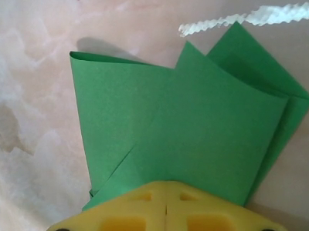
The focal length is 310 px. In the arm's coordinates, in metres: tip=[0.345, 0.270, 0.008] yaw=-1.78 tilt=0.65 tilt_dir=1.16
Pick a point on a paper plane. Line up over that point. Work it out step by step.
Paper plane: at (181, 117)
Where the gripper would land: (168, 195)
Gap right in the image: about 0.005 m
Gap up in the image: about 0.029 m
Image right, in the arm's axes = (cos(yaw), sin(yaw)) = (cos(-1.78), sin(-1.78)) = (-0.208, -0.978)
Image up, in the arm's axes = (-sin(yaw), cos(yaw)) = (0.978, -0.208)
Move = gap right * image right + gap up * image up = 0.005 * (-0.208, -0.978) + 0.029 * (0.978, -0.208) = (0.027, -0.011) m
New position = tip + move = (0.345, 0.270) + (0.027, -0.011) = (0.372, 0.259) m
Distance to move = sqrt(0.027^2 + (-0.011)^2) = 0.029 m
Already lined up (within 0.02 m)? 0.029 >= 0.02, so no
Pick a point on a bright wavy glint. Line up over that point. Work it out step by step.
Bright wavy glint: at (266, 17)
Where the gripper would land: (168, 195)
Gap right in the image: about 0.026 m
Gap up in the image: about 0.057 m
Image right, in the arm's axes = (cos(yaw), sin(yaw)) = (cos(-1.78), sin(-1.78)) = (-0.208, -0.978)
Image up, in the arm's axes = (-sin(yaw), cos(yaw)) = (0.978, -0.208)
Move = gap right * image right + gap up * image up = 0.026 * (-0.208, -0.978) + 0.057 * (0.978, -0.208) = (0.050, -0.037) m
New position = tip + move = (0.345, 0.270) + (0.050, -0.037) = (0.395, 0.233) m
Distance to move = sqrt(0.050^2 + (-0.037)^2) = 0.062 m
Already lined up (within 0.02 m)? 0.062 >= 0.02, so no
